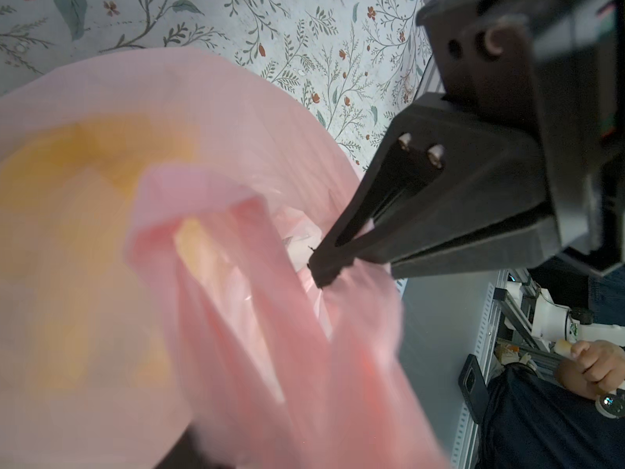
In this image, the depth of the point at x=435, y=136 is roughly 9.6 cm.
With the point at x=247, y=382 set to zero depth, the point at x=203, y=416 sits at -2.5 cm.
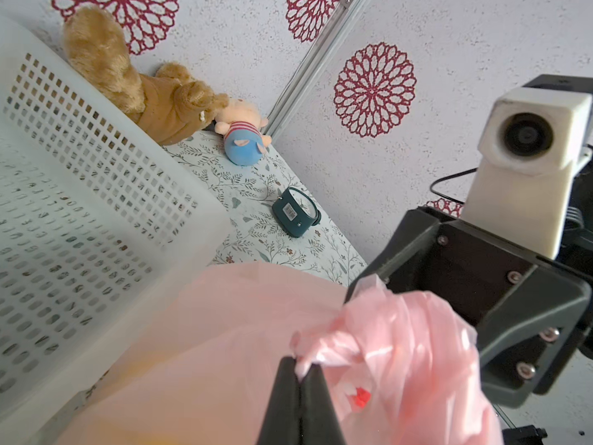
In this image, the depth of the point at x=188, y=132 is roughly 49.5 cm.
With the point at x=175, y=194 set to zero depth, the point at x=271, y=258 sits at 15.5 cm.
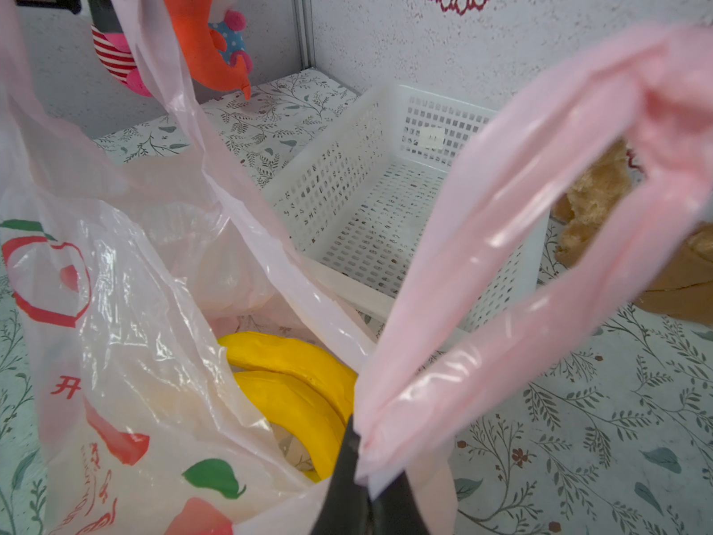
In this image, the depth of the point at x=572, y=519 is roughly 24.1 cm.
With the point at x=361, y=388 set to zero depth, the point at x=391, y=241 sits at 31.7 cm.
